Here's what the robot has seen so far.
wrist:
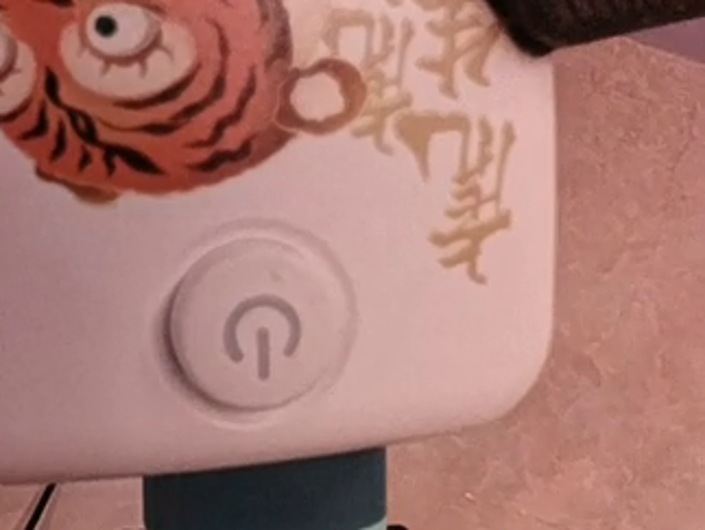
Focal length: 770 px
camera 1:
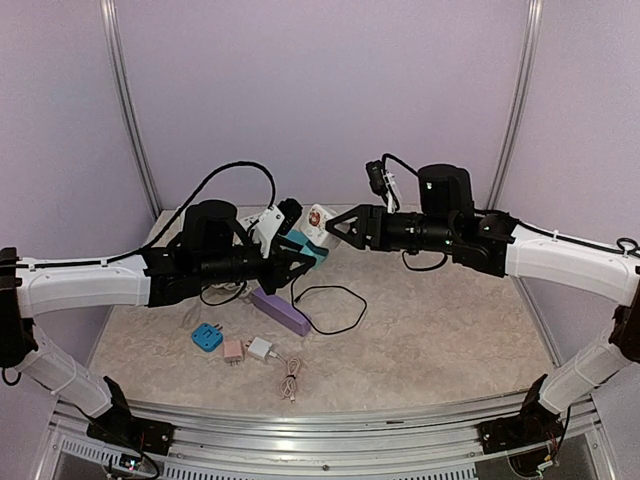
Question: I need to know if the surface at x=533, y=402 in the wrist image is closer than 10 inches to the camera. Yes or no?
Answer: no

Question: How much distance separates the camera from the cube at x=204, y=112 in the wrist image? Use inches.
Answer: approx. 2.1 inches

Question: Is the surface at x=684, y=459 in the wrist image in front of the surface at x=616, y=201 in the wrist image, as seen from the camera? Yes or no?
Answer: yes

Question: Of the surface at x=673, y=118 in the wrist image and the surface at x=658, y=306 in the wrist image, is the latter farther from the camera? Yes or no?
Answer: no

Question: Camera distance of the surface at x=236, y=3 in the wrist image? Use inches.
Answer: approx. 2.0 inches

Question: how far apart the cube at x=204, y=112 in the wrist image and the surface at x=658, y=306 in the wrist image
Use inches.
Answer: approx. 16.8 inches

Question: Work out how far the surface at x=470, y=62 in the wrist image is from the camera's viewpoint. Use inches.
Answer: approx. 2.3 inches

